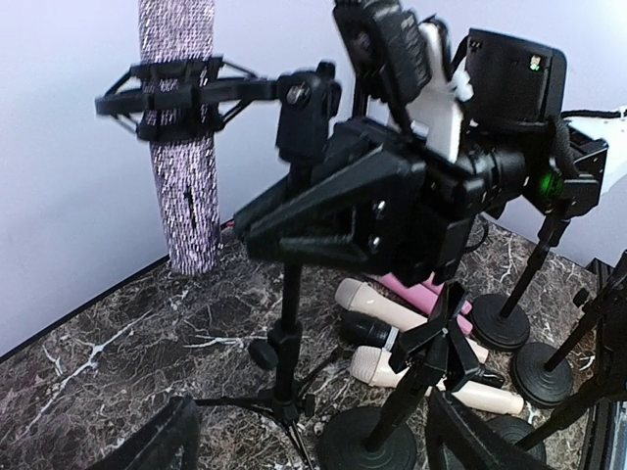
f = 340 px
[request] If one arm comes in from the left edge of the photo and another from the right, which arm is farther from the glittery purple microphone at (174,26), right or left?
[reply] right
[request] After a horizontal flip of this frame, like a selfie preview, where would the glittery purple microphone at (174,26) appear: left or right?
[reply] right
